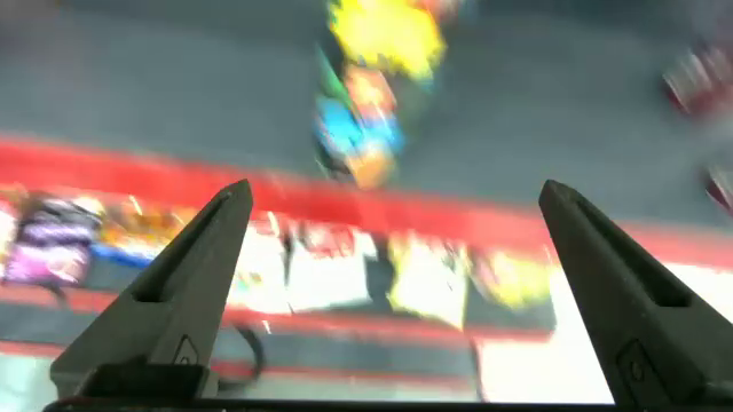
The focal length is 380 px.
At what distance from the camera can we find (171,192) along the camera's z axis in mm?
281

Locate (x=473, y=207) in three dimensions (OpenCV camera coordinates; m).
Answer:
(0.086, -0.001, 0.300)

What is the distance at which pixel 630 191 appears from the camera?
1.119 feet

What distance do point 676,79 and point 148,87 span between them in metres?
0.53

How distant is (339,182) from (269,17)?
0.21 metres

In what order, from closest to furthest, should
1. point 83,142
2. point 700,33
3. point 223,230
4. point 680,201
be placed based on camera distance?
point 223,230
point 83,142
point 680,201
point 700,33

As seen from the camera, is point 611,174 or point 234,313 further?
point 234,313

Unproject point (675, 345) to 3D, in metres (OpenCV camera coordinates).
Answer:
(0.055, 0.024, 0.067)

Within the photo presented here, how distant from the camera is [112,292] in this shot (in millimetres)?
609

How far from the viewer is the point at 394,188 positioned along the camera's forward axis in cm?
29.0

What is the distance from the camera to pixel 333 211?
0.29m

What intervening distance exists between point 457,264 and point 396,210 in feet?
1.48

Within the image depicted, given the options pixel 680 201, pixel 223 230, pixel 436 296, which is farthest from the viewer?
pixel 436 296

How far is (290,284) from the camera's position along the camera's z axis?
0.64m

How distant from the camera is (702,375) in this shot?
0.06 meters

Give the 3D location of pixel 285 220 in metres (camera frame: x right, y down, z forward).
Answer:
(-0.063, 0.009, 0.299)

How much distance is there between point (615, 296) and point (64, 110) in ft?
1.17

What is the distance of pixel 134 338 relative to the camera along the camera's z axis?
0.215 feet

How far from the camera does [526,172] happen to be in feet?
1.07

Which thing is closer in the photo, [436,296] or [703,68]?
[703,68]

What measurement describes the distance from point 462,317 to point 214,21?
594mm

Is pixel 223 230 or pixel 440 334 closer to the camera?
pixel 223 230

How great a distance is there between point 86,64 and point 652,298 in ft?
1.29
